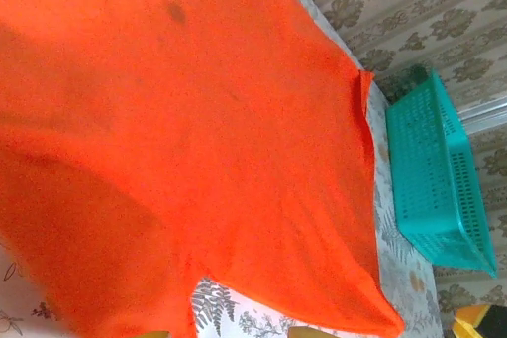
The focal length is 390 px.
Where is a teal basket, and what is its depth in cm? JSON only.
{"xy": [441, 213], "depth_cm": 60.1}
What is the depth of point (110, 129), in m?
0.250
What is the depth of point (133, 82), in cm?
28.0
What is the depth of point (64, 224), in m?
0.210
